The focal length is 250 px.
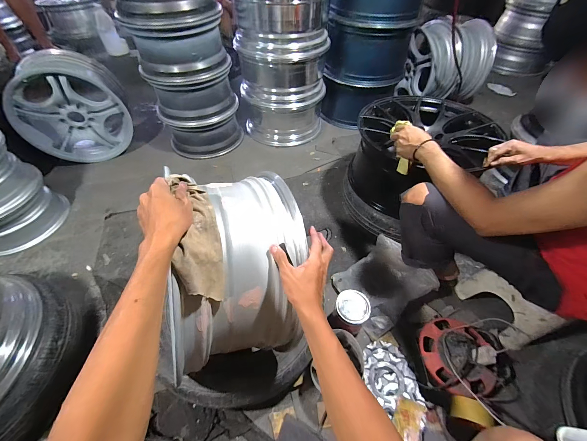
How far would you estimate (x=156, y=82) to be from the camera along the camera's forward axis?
116.4cm

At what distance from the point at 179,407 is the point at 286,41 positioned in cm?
144.8

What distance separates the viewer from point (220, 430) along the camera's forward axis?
0.675 metres

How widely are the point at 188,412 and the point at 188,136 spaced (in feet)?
4.026

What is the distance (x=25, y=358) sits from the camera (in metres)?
0.641

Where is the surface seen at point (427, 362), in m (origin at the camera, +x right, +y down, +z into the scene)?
(0.379, 0.399, 0.711)

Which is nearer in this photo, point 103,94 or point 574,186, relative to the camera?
point 574,186

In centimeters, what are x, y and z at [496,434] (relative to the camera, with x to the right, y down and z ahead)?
(31.5, 33.2, 39.2)

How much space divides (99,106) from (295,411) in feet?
5.085

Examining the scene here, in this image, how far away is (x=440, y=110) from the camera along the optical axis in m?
1.003

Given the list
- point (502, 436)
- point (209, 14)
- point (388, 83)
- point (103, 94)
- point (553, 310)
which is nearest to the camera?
point (502, 436)

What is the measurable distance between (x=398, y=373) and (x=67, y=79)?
1741 millimetres

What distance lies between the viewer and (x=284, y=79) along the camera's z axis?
1294mm

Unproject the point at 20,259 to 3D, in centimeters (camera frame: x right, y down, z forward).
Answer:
(-111.6, 15.8, 103.1)

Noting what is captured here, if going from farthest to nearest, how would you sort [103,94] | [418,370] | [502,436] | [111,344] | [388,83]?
[388,83]
[103,94]
[418,370]
[502,436]
[111,344]

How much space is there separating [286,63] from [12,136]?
4.417 feet

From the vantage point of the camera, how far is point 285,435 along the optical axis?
0.661 metres

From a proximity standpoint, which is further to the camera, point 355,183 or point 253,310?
point 355,183

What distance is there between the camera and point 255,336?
514 millimetres

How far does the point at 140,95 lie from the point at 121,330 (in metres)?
1.962

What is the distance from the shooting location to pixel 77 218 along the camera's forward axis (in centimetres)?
110.8

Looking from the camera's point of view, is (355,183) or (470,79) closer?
(355,183)

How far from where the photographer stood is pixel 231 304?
453mm
